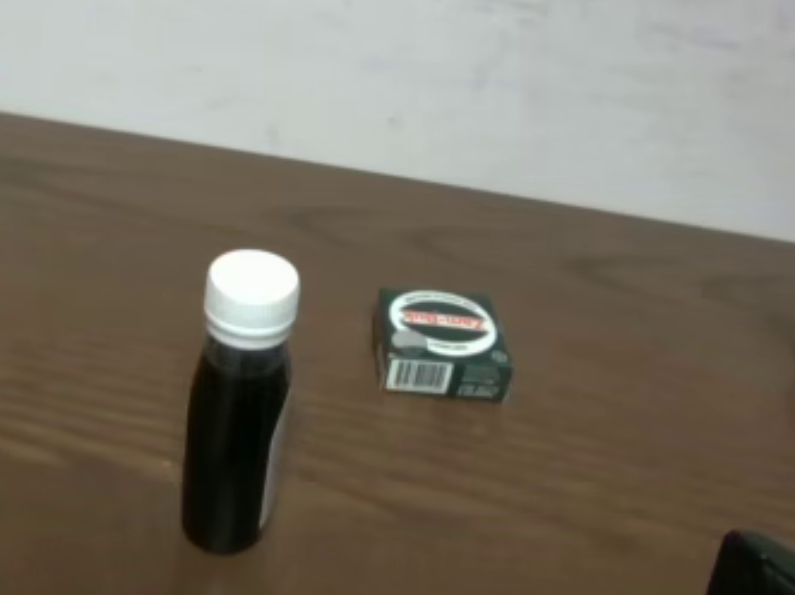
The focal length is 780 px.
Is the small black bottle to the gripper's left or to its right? left
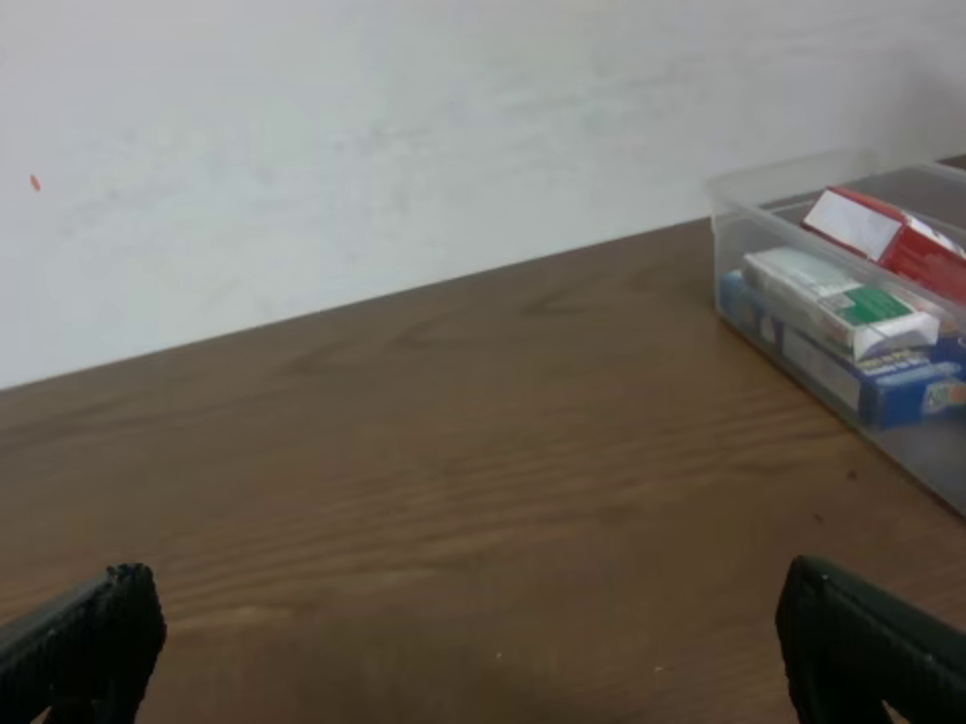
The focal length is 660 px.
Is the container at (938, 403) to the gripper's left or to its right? right
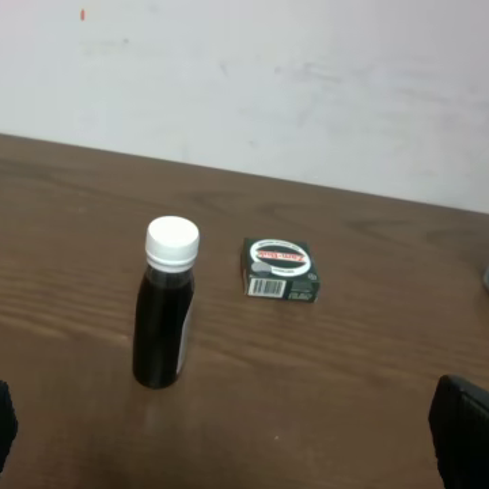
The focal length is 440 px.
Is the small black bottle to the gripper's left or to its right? left
